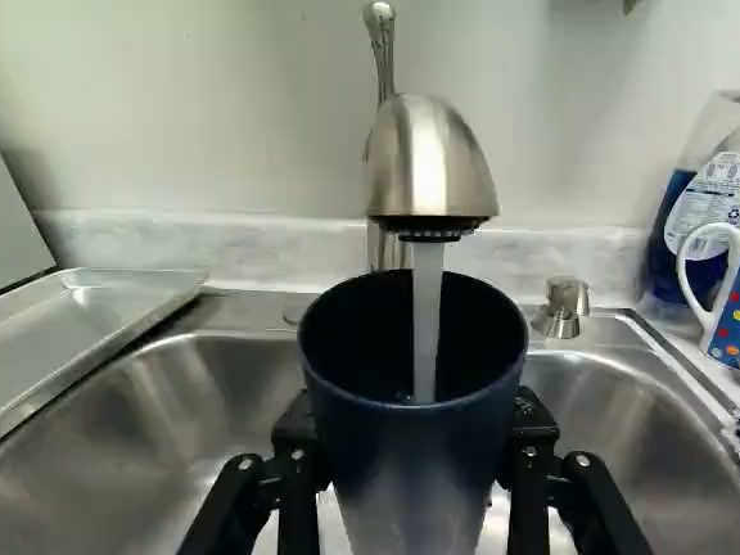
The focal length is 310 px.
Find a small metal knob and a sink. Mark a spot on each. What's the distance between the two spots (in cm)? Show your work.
Small metal knob: pixel (564, 306), depth ≈ 32.7 cm
Sink: pixel (156, 413), depth ≈ 32.9 cm
Difference in the image plane ≈ 45.4 cm
Depth difference = 32.9 - 32.7 = 0.2 cm
Straight-line distance = √(difference in the image plane² + depth difference²) = √(45.4² + 0.2²) = 45.4 cm
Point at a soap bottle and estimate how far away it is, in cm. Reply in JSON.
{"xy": [721, 193], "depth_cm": 29.5}
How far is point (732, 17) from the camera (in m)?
0.29
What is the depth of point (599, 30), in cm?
30.4
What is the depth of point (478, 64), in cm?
32.6
